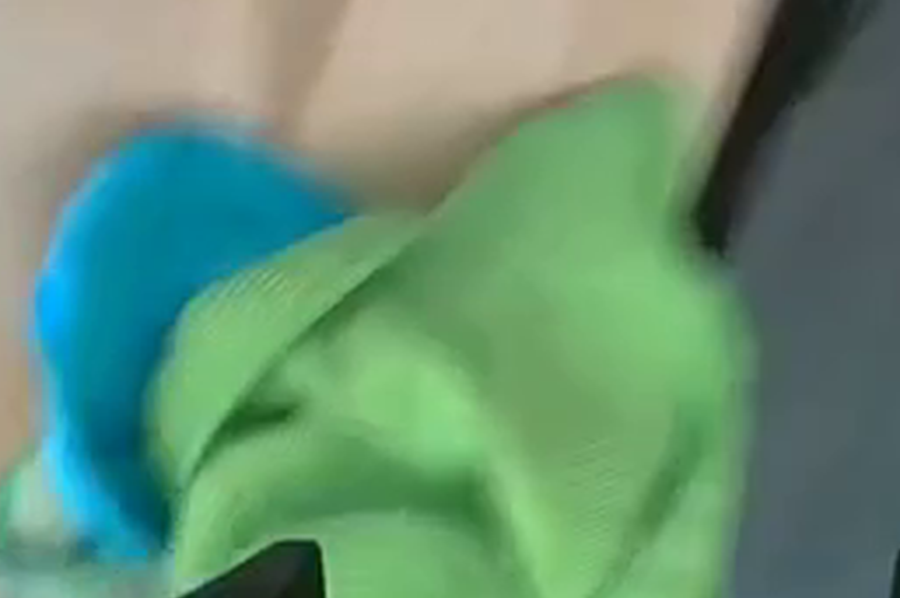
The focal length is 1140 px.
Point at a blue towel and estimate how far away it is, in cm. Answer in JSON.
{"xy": [197, 201], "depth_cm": 25.7}
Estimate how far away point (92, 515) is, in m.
0.263
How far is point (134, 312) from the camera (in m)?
0.260
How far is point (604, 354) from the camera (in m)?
0.293
